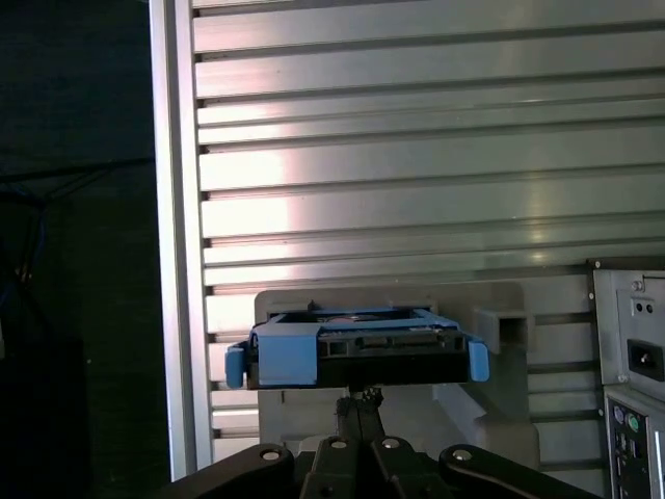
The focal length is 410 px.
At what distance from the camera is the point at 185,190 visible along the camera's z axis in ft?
1.141

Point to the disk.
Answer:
(358, 355)

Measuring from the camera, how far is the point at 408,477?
9.4cm

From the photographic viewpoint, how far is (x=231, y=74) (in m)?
0.348

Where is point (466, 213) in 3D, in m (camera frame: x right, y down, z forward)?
(0.110, -0.033, 0.339)

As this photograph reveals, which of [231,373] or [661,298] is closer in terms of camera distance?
[231,373]

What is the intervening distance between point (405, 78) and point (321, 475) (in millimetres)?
324

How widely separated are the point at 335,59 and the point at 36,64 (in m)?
1.313

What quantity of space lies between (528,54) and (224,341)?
34.9 cm

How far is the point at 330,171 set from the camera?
1.127 ft

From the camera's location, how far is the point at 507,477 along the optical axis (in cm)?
9.8

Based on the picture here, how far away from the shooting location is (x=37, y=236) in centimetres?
111.1

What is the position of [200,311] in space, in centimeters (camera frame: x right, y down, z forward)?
(-11.1, 4.8, 34.3)

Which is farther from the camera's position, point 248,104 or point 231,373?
point 248,104

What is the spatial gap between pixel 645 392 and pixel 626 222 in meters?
0.133

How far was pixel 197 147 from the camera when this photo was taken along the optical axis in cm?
35.0

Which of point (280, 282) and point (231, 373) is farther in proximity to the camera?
point (280, 282)

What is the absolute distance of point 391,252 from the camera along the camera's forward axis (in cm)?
34.1
